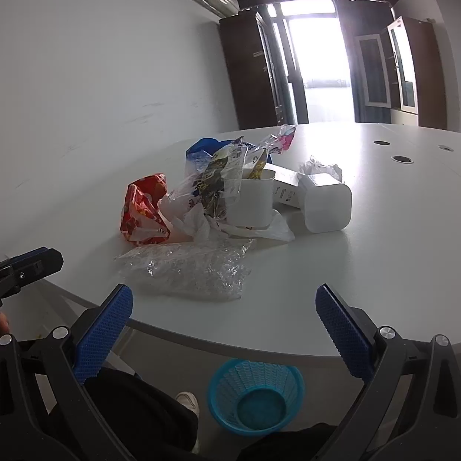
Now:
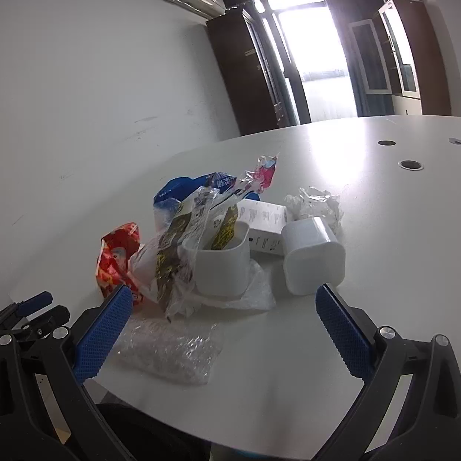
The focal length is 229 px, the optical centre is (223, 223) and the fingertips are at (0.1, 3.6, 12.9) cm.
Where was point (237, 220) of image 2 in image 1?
[264, 167]
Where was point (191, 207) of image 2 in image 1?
[227, 153]
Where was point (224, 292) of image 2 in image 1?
[251, 223]
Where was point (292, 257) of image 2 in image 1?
[311, 194]
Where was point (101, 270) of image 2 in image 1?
[136, 203]
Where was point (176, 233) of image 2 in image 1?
[216, 169]
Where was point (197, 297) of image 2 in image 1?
[227, 227]
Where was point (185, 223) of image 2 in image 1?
[223, 163]
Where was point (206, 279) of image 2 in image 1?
[239, 208]
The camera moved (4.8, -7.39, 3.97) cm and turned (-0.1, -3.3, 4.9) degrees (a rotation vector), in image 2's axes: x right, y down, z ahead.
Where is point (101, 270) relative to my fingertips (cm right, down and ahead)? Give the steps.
Match in image 1: (136, 203)
Lens distortion: too large to triangulate
Depth by eye ≈ 25.5 cm
Right of the camera ≈ -15.4 cm
Down from the camera ≈ 6.0 cm
Offset = (right, down, depth) - fingertips = (-15.4, 6.0, 25.5) - (0.1, 3.6, 12.9) = (-15.5, 2.4, 12.6) cm
Would closing now pinch that exact spot? no
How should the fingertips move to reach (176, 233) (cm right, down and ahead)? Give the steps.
Match in image 1: (216, 169)
Lens distortion: small
Corrected for the turn = (216, 169) rotated by (0.1, 3.3, -4.9) degrees = (225, 169)
Parallax in y = 169 - 233 = -64 px
Pixels from centre = 169 - 223 = -54 px
Depth = (focal length * move down - pixels from centre * move ahead) / parallax = (229 * (-7.39) - (-54) * 3.97) / (-64) = (-1692.31 - (-214.38)) / (-64) = -1477.93 / (-64) = 23.1 cm
Right of the camera = (x - centre x) * depth / focal length = (176 - 223) * 23.1 / 229 = -4.7 cm
Down from the camera = (y - centre y) * depth / focal length = (233 - 223) * 23.1 / 229 = 1.0 cm
Offset = (right, down, depth) - fingertips = (-4.7, 1.0, 23.1) - (0.1, 3.6, 12.9) = (-4.8, -2.6, 10.2) cm
Would closing now pinch that exact spot? no
